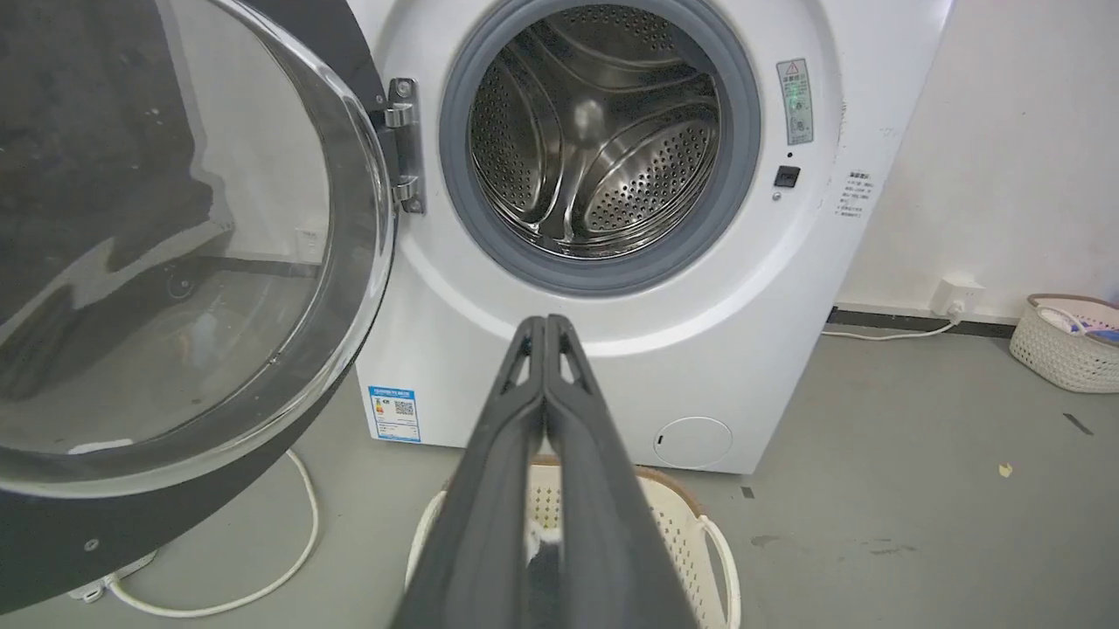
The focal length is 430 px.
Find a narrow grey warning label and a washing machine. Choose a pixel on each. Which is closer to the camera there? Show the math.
Narrow grey warning label: at (790, 68), depth ≈ 39.2 cm
Washing machine: at (623, 184), depth ≈ 76.1 cm
Comparison: 39.2 < 76.1
Answer: narrow grey warning label
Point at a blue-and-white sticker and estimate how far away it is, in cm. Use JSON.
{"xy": [394, 400], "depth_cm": 61.5}
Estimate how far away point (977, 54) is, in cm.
77.4
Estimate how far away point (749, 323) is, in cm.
51.1
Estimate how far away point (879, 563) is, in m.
0.569
